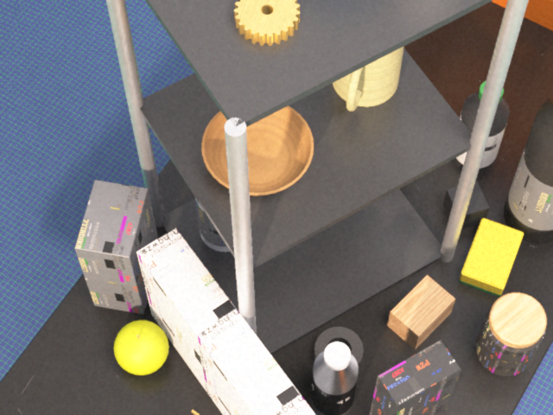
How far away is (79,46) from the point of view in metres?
2.592

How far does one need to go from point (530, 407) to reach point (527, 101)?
0.719 metres

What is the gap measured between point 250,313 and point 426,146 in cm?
27.1

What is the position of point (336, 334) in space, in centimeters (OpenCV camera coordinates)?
(7.6, 16.1, 154.7)

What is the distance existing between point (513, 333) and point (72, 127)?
1300 millimetres

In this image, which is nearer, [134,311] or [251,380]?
[251,380]

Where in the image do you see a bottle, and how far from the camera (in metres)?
(334,380), 1.406 metres

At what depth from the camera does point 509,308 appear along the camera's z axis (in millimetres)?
1465

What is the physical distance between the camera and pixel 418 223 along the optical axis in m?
1.630

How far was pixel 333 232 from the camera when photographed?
63.97 inches

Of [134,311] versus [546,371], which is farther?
[546,371]

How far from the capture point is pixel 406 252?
1.611m

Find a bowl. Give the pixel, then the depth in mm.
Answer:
(267, 150), 1345 mm

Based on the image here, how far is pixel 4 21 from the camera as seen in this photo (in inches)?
103.26

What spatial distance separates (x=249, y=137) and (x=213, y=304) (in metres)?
0.194

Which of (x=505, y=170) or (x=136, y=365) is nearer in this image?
(x=136, y=365)

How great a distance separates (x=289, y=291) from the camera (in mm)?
1585

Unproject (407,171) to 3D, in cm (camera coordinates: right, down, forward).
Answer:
(14.4, -3.9, 133.7)

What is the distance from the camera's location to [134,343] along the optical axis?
149.6 centimetres
